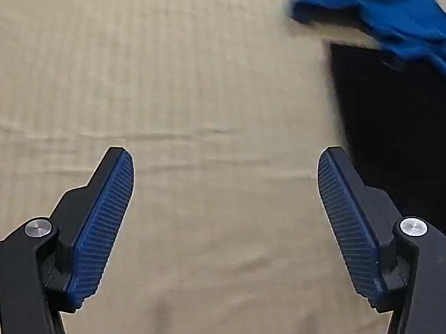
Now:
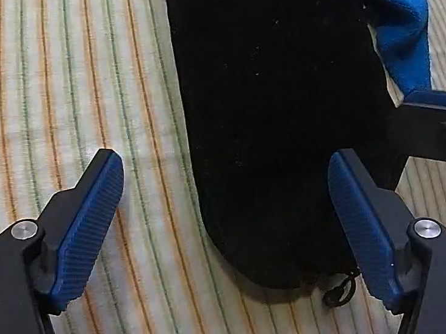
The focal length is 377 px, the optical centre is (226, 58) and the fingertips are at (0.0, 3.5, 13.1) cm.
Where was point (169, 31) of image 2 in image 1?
[335, 110]
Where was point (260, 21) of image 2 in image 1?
[390, 104]
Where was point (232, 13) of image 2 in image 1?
[375, 100]
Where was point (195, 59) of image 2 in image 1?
[356, 131]
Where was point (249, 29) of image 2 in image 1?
[384, 109]
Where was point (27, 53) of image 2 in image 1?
[252, 115]
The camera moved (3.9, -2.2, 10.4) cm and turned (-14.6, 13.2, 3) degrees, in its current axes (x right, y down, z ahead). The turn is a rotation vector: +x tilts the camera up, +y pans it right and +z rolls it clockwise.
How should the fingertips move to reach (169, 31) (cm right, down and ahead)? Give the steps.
In image 1: (335, 110)
Lens distortion: too large to triangulate
Estimated depth ≈ 15.7 cm
Right of the camera = (x − centre x) × depth ÷ focal length = (169 − 226) × 15.7 ÷ 377 = -2.4 cm
Down from the camera = (y − centre y) × depth ÷ focal length = (31 − 58) × 15.7 ÷ 377 = -1.1 cm
Offset = (right, down, depth) − fingertips = (-2.4, -1.1, 15.7) − (0.0, 3.5, 13.1) = (-2.4, -4.6, 2.6) cm
If I closed now, would that point be between the fingertips? no
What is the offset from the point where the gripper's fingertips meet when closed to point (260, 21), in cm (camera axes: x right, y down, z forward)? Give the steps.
In image 1: (390, 104)
Lens distortion: too large to triangulate
Estimated depth ≈ 14.7 cm
Right of the camera = (x − centre x) × depth ÷ focal length = (260 − 226) × 14.7 ÷ 377 = 1.3 cm
Down from the camera = (y − centre y) × depth ÷ focal length = (21 − 58) × 14.7 ÷ 377 = -1.4 cm
Offset = (right, down, depth) − fingertips = (1.3, -1.4, 14.7) − (0.0, 3.5, 13.1) = (1.3, -4.9, 1.6) cm
If I closed now, would that point be between the fingertips? no
